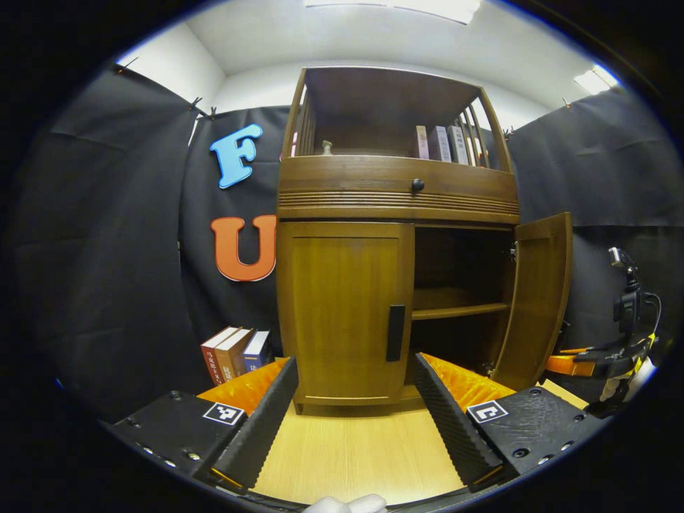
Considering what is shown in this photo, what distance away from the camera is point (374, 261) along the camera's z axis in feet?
1.405

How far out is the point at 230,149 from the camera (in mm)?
832

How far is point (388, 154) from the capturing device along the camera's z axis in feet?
2.548

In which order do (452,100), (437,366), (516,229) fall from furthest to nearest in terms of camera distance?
(452,100) → (516,229) → (437,366)

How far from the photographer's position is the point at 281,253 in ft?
1.392

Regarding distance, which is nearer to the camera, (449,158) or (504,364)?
(504,364)

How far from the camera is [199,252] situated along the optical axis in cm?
82.7

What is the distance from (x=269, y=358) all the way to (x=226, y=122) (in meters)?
1.144

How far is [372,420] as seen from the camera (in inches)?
18.81

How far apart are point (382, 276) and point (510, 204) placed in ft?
1.180

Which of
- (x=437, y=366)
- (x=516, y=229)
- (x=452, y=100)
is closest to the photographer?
(x=437, y=366)

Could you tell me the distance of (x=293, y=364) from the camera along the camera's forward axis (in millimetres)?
143

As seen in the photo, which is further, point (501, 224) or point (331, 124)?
point (331, 124)

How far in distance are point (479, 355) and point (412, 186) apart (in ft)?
1.896

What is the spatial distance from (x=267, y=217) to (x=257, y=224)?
0.051 m

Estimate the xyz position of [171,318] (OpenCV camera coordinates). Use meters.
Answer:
(-0.680, 0.269, 0.683)

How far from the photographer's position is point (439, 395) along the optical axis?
0.091 m

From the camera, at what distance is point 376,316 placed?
1.432ft

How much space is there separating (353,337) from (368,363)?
0.278ft

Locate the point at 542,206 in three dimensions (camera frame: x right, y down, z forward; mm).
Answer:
(986, -292, 778)

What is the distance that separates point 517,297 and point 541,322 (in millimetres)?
99

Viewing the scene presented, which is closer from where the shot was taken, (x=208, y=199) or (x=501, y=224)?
(x=501, y=224)

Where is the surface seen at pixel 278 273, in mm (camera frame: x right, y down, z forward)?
(-124, 36, 428)
